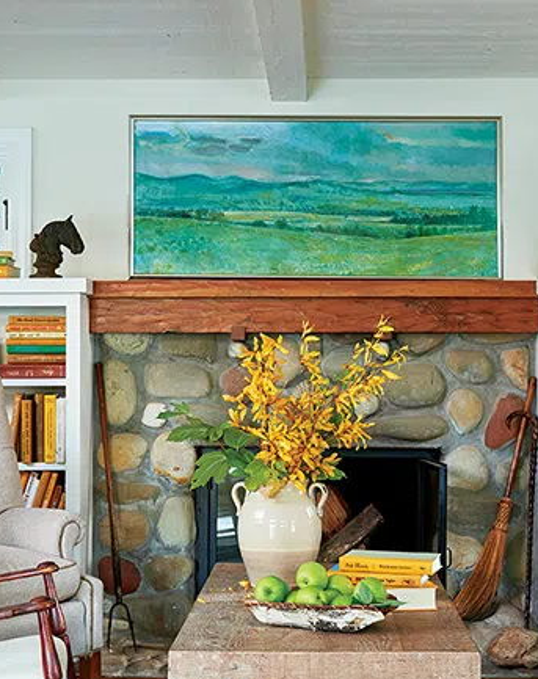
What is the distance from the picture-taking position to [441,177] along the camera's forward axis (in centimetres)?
570

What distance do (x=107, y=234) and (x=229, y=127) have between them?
64cm

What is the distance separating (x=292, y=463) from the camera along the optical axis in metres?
3.66

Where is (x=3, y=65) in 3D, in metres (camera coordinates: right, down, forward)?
(-1.01, -1.04, 5.51)

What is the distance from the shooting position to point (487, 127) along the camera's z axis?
571 cm

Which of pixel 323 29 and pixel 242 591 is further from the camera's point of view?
pixel 323 29

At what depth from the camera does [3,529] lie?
14.7ft

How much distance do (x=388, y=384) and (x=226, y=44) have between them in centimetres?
145

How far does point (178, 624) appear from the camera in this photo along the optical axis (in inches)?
225

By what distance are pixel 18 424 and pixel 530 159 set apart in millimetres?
2233

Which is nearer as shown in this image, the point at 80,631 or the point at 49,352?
the point at 80,631

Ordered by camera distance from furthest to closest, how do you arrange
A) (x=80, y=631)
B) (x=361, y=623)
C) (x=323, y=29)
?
(x=323, y=29)
(x=80, y=631)
(x=361, y=623)

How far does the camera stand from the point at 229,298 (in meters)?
5.47

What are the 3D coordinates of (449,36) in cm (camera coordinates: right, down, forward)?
(64, -107, 508)

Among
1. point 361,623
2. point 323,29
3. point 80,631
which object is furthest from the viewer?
point 323,29

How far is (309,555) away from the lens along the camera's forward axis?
3685 millimetres

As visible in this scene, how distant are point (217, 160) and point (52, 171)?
0.66 metres

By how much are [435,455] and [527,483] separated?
0.38m

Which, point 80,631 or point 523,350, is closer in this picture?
point 80,631

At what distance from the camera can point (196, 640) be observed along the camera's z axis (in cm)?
304

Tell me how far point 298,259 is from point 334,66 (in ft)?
2.51

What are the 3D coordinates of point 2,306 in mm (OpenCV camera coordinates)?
(-1023, -130, 5652)

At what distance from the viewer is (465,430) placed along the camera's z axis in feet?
18.6
